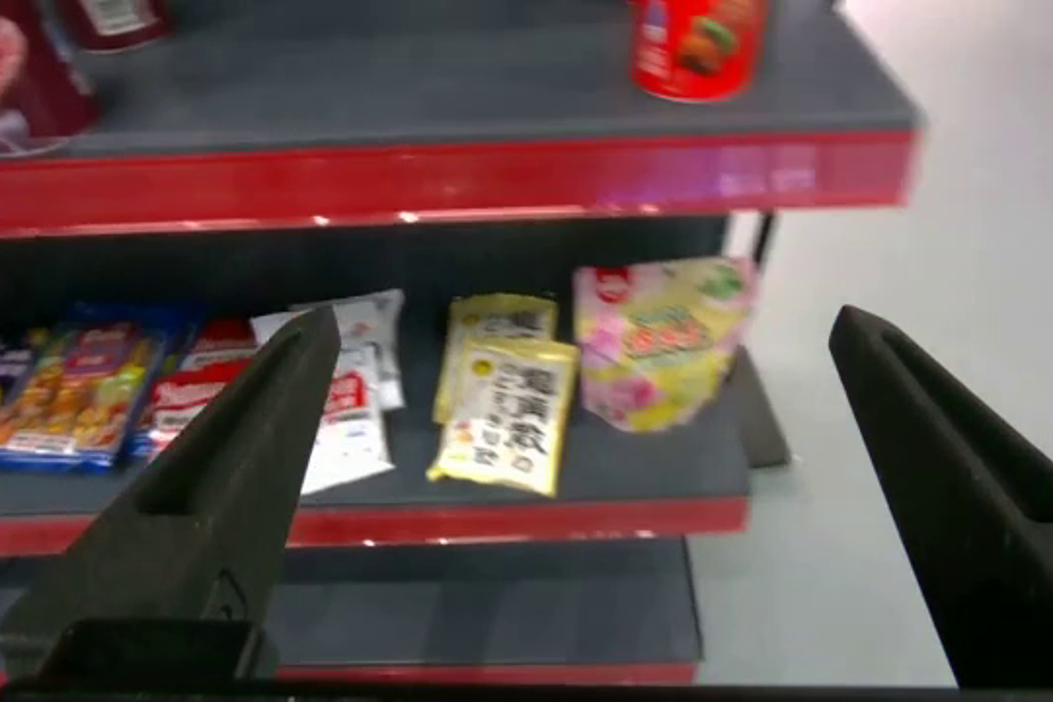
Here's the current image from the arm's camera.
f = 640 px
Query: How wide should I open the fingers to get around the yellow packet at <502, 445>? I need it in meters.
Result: about 0.123m
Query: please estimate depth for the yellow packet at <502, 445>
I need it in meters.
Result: about 0.680m
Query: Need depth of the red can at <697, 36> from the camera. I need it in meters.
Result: about 0.326m
